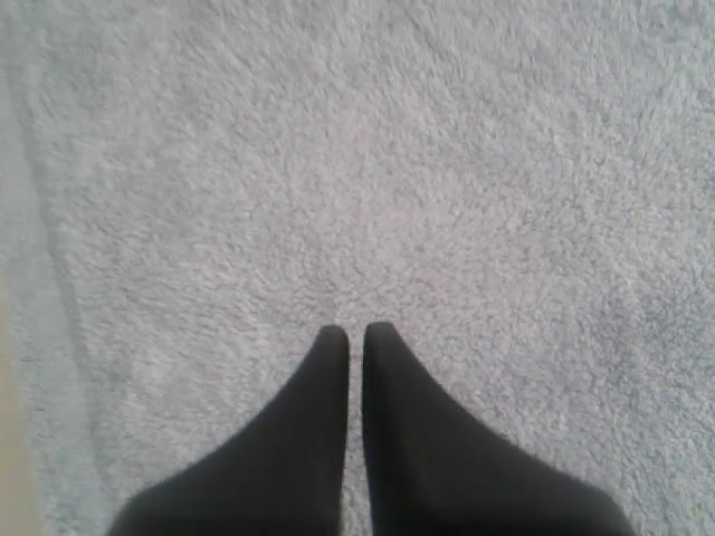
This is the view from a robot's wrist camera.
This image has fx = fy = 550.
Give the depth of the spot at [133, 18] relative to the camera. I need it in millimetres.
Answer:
About 221 mm from the camera.
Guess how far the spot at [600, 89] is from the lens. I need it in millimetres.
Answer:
I'd estimate 219 mm.
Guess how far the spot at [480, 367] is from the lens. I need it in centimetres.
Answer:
Roughly 19.5 cm.
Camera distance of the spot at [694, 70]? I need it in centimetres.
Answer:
Approximately 22.4 cm.
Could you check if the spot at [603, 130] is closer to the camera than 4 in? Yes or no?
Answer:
no
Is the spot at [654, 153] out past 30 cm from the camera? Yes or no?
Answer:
no
